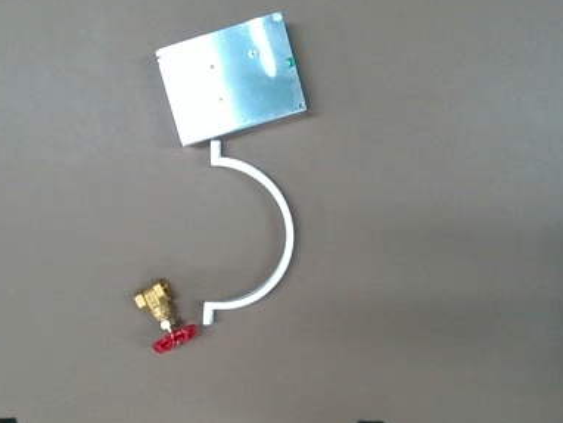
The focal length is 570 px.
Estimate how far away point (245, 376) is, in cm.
64.7
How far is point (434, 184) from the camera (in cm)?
59.8
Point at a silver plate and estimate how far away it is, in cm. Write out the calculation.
Position in the image: (229, 78)
Endpoints: (168, 98), (293, 60)
Span in pixels = sqrt((293 - 168)**2 + (98 - 60)**2) = 131 px
True span ~ 13.0 cm
Distance = focal length * true span / span in pixels = 570 * 13.0 / 131 = 56.6 cm
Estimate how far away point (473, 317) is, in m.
0.61
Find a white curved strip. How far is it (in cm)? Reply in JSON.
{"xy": [220, 159], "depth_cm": 59.9}
